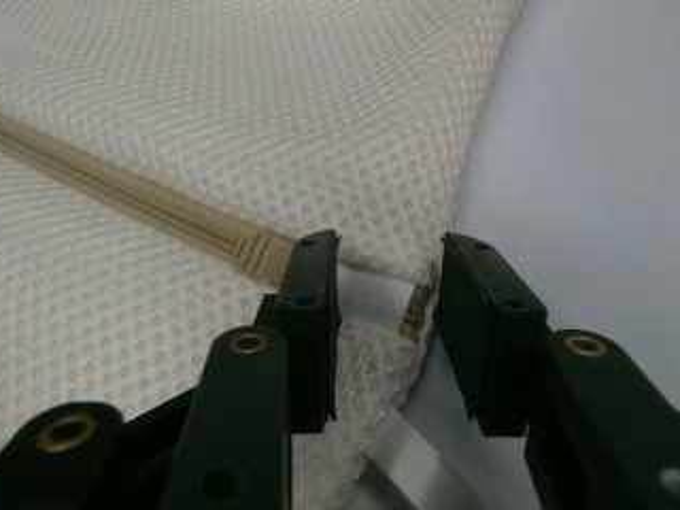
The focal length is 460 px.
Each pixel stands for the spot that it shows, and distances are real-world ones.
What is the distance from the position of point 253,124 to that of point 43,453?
102 mm

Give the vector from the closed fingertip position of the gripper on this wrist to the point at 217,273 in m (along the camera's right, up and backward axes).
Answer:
(-0.041, 0.004, -0.001)

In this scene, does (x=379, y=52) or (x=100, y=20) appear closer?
(x=379, y=52)

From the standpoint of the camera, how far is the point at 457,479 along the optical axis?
0.302 feet

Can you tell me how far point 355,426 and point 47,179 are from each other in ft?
0.402

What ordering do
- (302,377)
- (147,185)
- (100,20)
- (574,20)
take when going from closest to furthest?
(302,377) < (147,185) < (574,20) < (100,20)

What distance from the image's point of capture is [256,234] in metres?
0.114

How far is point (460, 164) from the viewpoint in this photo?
0.408ft

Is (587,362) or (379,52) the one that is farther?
(379,52)

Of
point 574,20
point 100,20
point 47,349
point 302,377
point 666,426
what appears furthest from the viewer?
point 100,20

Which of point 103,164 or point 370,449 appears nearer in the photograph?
point 370,449

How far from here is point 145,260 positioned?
0.119m

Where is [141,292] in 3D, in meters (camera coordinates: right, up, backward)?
(-0.048, -0.009, -0.113)

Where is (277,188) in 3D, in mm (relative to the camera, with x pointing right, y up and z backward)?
(-16, 17, -119)

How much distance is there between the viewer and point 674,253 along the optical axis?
114 mm

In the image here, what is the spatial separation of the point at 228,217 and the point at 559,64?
0.115 meters

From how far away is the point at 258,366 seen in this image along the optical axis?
2.55 inches

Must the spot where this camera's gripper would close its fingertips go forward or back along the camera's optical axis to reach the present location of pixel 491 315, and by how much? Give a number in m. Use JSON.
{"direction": "back", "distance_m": 0.038}

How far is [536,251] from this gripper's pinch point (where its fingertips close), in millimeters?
41

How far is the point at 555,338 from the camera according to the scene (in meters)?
0.070

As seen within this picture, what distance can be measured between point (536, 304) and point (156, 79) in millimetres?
143

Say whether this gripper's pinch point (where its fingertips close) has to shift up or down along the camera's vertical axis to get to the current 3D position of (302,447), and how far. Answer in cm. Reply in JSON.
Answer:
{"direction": "down", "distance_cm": 3.0}

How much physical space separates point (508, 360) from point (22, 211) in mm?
138

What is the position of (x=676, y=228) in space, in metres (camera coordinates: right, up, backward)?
(0.088, 0.007, -0.117)

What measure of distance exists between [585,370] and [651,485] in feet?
0.063

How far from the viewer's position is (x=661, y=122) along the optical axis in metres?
0.133

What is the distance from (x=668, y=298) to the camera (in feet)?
0.360
